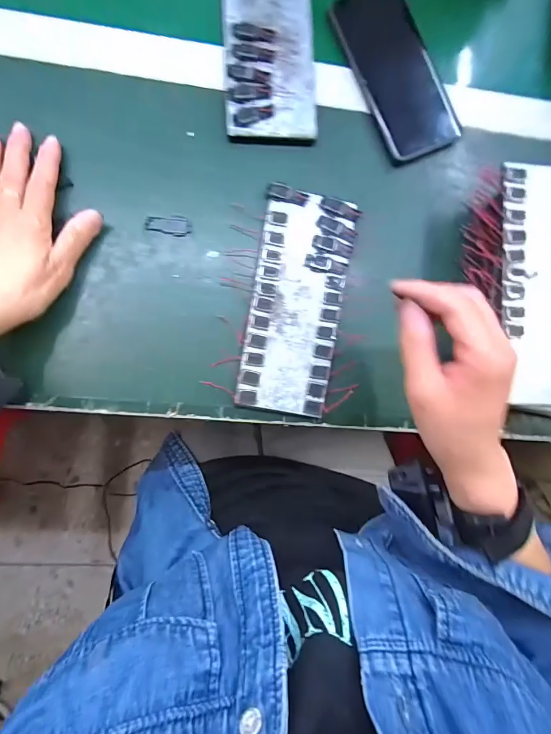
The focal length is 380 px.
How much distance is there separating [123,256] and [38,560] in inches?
38.98

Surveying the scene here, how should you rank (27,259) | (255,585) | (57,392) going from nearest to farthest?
(255,585) < (27,259) < (57,392)

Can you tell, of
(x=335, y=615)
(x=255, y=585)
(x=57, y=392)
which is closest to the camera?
(x=335, y=615)

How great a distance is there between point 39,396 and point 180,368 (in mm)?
121

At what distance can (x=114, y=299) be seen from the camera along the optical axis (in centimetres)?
33.2

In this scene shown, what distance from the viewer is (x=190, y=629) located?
210mm

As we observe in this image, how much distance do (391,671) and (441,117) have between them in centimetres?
44.4

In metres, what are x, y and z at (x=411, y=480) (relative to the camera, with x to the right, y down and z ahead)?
(0.109, 0.091, 0.308)

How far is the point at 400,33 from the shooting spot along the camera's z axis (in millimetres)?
372

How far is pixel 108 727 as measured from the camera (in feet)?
0.564

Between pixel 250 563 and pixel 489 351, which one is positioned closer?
pixel 489 351

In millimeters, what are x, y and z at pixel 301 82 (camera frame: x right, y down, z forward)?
(24, -264, 352)

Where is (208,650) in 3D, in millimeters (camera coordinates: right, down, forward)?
(-36, 152, 204)

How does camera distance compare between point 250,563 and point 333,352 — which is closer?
point 250,563

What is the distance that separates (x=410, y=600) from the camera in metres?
0.236

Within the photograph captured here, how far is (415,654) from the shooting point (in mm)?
208

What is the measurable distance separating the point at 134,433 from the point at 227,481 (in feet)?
2.120

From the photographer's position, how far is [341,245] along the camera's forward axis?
35.1cm

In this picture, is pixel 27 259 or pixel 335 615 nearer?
pixel 335 615

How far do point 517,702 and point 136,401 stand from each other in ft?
1.020

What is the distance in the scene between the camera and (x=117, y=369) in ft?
1.097

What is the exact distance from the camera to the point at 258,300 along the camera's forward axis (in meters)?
0.341

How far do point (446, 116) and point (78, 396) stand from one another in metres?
0.430
